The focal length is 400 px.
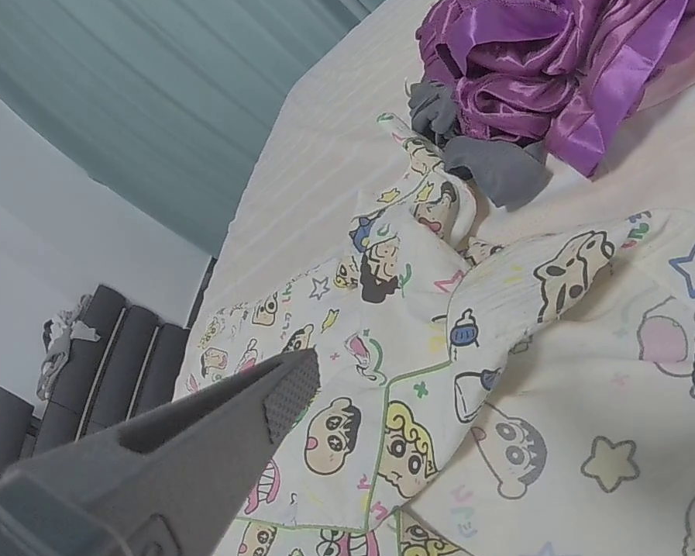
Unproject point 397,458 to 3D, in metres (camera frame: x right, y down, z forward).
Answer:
(0.021, 0.094, 0.212)

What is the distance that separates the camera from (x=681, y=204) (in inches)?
5.62

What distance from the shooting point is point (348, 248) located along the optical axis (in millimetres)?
382

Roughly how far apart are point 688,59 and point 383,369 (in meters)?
0.265

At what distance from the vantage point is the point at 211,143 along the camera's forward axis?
1886 mm

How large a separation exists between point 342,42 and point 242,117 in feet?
2.702

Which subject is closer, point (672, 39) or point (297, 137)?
point (672, 39)

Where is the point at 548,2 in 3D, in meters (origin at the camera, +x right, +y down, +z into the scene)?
(0.132, -0.190, 0.210)

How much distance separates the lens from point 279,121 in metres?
1.090

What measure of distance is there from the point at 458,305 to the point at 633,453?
0.101 metres

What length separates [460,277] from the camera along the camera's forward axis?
208 mm

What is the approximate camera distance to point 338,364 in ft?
1.046

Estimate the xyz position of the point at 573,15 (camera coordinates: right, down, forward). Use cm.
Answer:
(12.5, -14.9, 17.2)

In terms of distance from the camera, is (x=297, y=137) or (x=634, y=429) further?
(x=297, y=137)

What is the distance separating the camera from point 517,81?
0.695 ft

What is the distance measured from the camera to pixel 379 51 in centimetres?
68.2

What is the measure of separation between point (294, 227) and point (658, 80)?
449 millimetres

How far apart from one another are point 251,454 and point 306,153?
2.081ft

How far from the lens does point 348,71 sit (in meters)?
0.779

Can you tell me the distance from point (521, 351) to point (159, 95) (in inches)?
77.24

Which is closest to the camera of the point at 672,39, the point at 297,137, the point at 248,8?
the point at 672,39

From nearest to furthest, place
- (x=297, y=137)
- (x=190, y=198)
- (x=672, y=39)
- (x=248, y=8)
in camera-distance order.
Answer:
1. (x=672, y=39)
2. (x=297, y=137)
3. (x=248, y=8)
4. (x=190, y=198)

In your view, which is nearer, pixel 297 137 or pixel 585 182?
pixel 585 182
